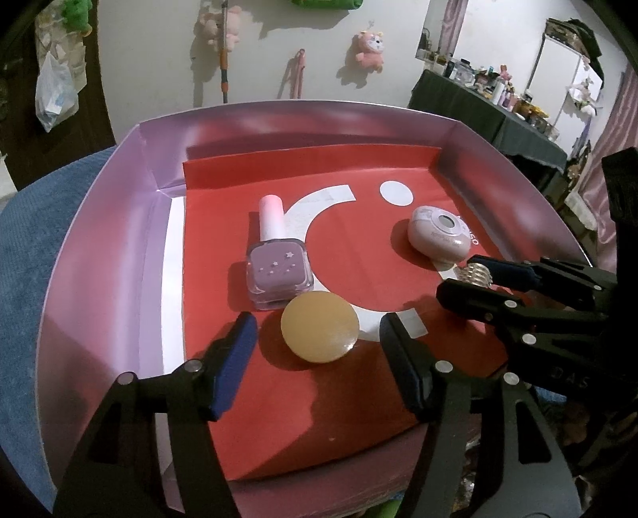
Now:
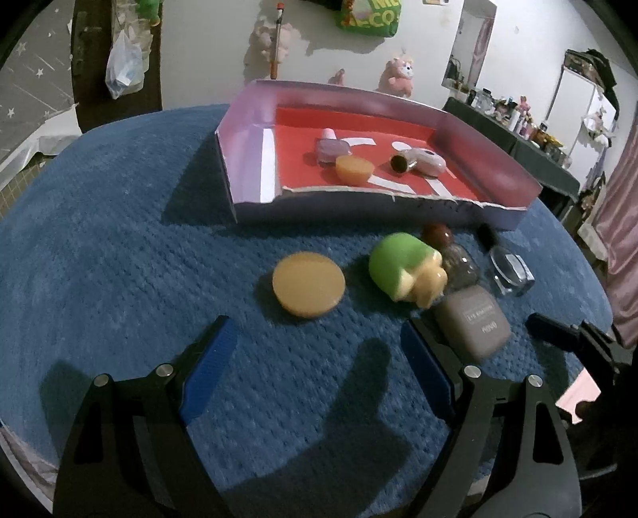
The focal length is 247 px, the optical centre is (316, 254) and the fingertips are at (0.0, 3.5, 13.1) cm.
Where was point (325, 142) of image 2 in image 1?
[259, 254]
